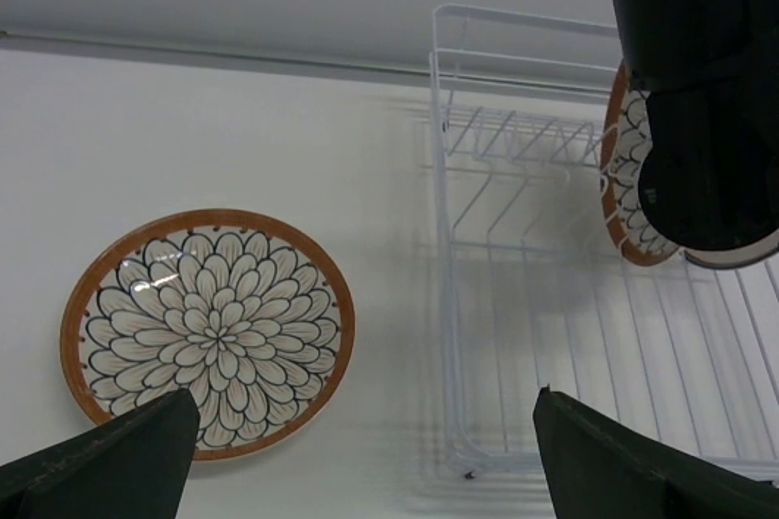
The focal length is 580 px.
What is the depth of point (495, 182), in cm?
56.3
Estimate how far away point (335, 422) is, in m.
0.42
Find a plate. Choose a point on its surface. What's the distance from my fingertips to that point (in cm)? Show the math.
Where the fingertips would meet: at (362, 404), depth ≈ 14.9 cm
Plate: at (222, 304), depth ≈ 44.8 cm
Ahead = object depth - fingertip depth = 44.8 - 14.9 = 29.9 cm
Right of the fingertips ≈ -12.3 cm
Down from the fingertips ≈ -4.1 cm
Total distance = √(ahead² + right² + down²) = √(29.9² + (-12.3)² + (-4.1)²) = 32.6 cm
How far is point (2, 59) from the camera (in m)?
0.56
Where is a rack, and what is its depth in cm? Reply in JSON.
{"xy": [726, 365], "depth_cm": 49.1}
